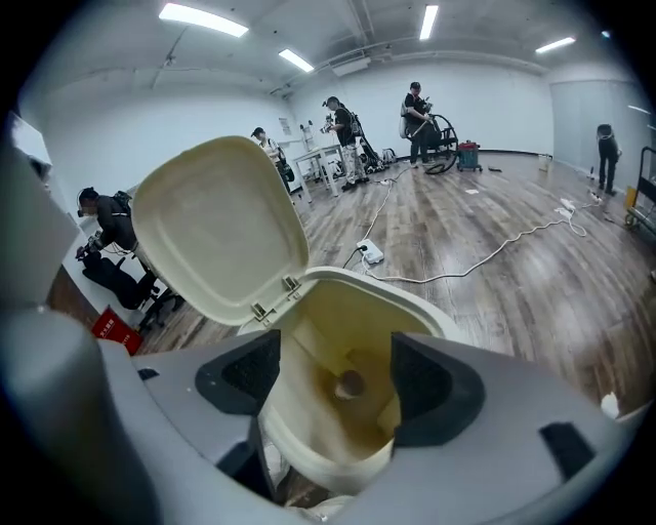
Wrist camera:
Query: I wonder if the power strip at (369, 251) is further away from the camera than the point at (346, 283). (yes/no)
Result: yes
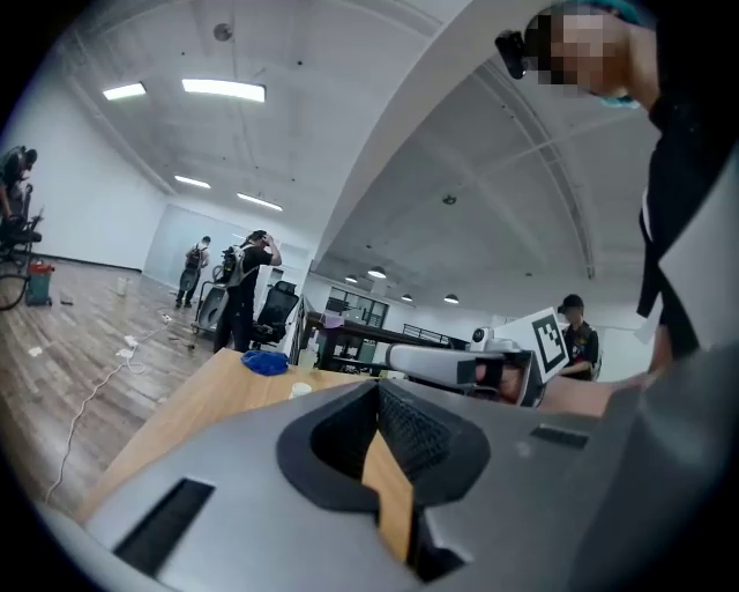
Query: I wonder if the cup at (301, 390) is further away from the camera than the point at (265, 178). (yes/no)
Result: no
